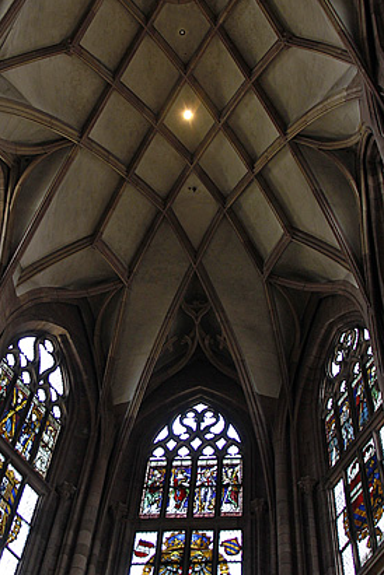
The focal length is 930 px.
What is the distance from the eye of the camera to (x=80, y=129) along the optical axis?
15890mm

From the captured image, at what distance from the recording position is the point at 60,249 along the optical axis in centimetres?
1607

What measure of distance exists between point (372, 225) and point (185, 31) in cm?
476

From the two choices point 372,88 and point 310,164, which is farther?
point 310,164

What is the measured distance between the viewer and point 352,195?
49.4ft

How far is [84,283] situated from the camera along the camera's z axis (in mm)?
16899

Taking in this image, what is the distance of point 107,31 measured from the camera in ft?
51.1

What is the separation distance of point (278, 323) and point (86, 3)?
6408mm

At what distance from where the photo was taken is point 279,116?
51.5 feet

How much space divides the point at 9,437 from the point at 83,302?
145 inches

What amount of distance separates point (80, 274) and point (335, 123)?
5243mm

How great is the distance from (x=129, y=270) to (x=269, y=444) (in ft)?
14.0

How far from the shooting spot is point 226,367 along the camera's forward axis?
17.6 meters

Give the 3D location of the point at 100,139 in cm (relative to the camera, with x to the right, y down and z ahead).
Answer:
(-159, -258, 1620)

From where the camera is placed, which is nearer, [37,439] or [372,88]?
[372,88]

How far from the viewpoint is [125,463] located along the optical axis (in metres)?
15.9

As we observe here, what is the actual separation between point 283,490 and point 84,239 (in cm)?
564

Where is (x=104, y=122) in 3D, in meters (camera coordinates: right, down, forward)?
(-1.51, -2.85, 16.13)

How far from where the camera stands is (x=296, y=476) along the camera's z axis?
14556mm

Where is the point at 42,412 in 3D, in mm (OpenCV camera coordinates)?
(-2478, 2071, 15432)
